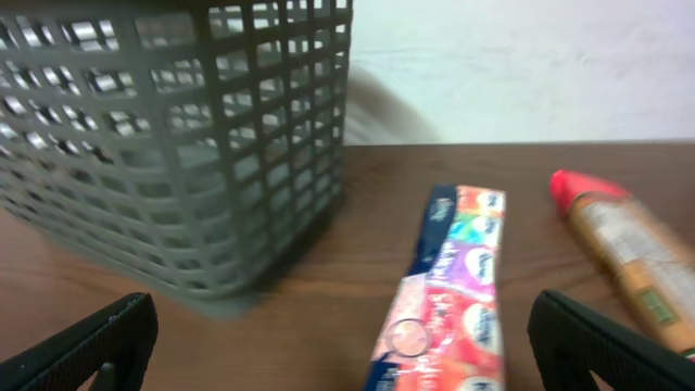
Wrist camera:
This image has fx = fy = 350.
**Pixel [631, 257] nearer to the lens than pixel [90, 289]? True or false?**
True

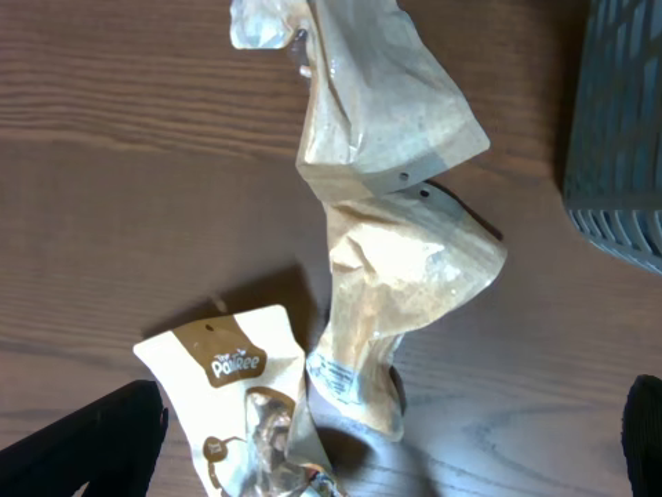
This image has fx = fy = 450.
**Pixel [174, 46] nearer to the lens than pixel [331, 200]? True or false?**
False

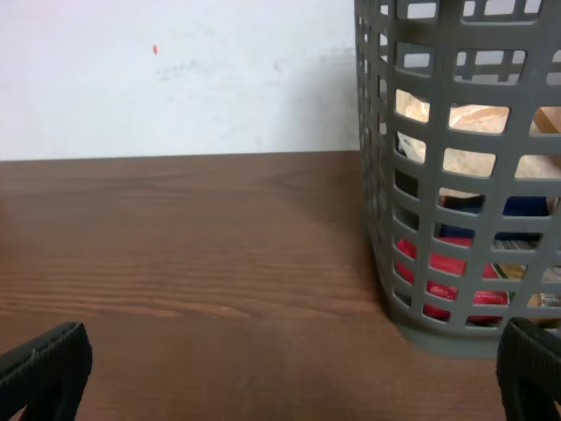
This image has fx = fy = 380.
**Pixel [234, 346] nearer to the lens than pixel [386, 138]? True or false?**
False

